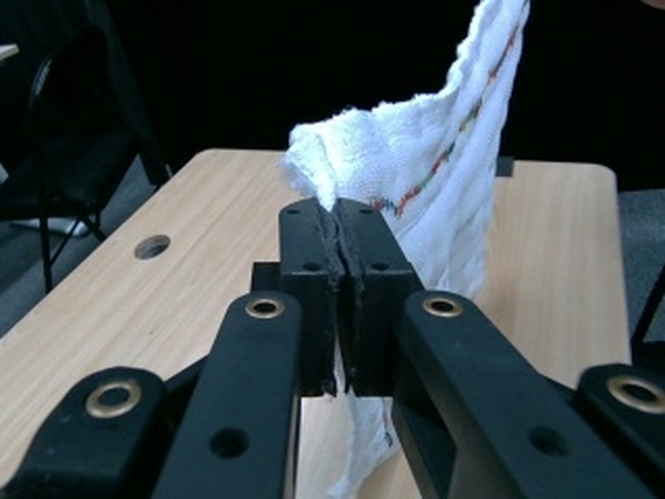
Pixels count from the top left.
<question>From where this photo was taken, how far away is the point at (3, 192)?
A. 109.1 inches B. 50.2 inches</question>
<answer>B</answer>
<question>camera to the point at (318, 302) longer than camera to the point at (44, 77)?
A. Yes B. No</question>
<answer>B</answer>
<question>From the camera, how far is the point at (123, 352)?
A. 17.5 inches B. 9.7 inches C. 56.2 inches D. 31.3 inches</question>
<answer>A</answer>
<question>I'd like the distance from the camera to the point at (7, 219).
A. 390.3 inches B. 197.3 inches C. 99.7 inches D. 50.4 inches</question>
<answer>D</answer>
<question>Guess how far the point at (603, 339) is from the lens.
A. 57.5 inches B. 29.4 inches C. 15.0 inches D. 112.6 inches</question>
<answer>C</answer>
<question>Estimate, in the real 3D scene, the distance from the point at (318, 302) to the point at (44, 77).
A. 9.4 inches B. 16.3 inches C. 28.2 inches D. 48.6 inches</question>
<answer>D</answer>
